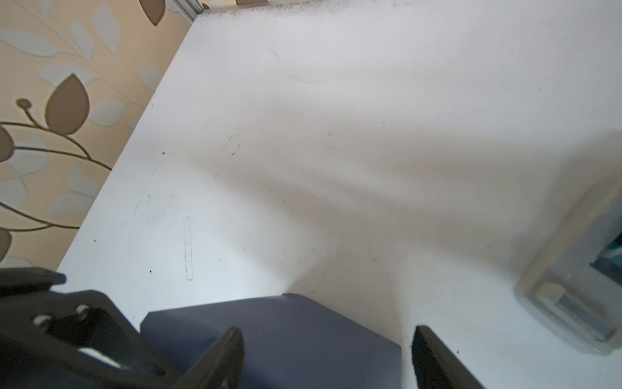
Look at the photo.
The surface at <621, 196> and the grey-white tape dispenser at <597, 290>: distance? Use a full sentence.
A straight line from the surface at <621, 196> to the grey-white tape dispenser at <597, 290> would be 0.055 metres long.
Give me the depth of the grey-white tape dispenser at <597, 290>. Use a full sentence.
The camera is separated from the grey-white tape dispenser at <597, 290> by 0.137 metres.
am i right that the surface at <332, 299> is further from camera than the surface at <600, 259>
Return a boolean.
True
